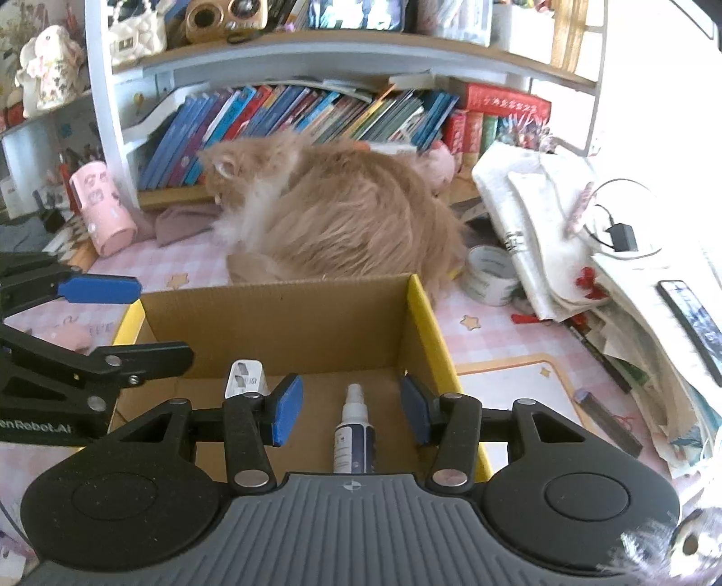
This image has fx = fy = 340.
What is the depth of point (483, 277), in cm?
40.3
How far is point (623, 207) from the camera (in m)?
0.42
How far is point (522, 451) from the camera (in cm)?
6.3
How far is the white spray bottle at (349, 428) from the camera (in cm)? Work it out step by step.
Real span ~ 3.0 cm
Opposite edges: (336, 428), (374, 429)
Span in the image = sqrt((374 - 336)**2 + (429 - 428)**2) = 38 px
Depth = focal length * real span / span in the image = 340 * 3.0 / 38 = 26.8 cm
